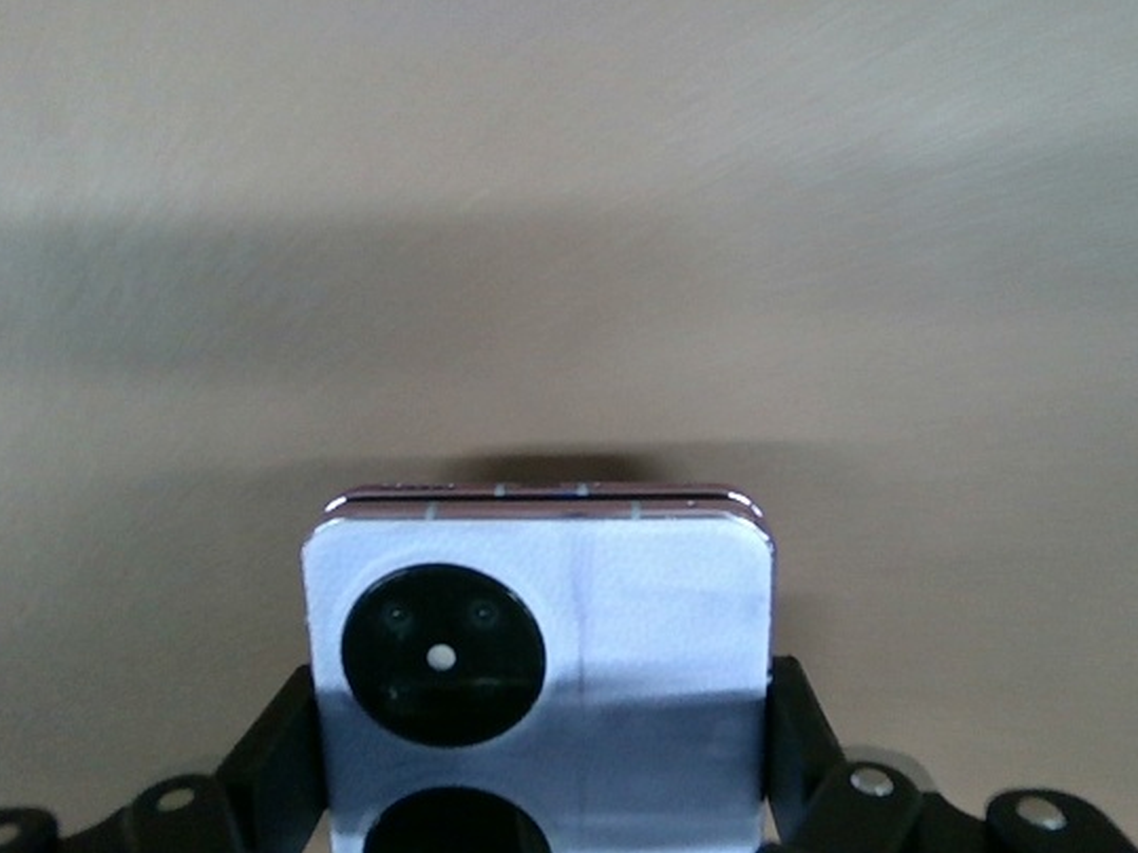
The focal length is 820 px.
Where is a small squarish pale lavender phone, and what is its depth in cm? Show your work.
Pixel: (543, 657)
Opposite edges: (317, 686), (765, 686)
Span in the image = 765 - 317 = 448 px
Physical span ≈ 7.0 cm
Depth = focal length × physical span / span in the image = 820 × 7.0 / 448 = 12.8 cm
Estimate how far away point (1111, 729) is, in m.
0.178
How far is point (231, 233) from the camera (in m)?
0.153
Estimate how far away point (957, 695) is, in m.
0.176
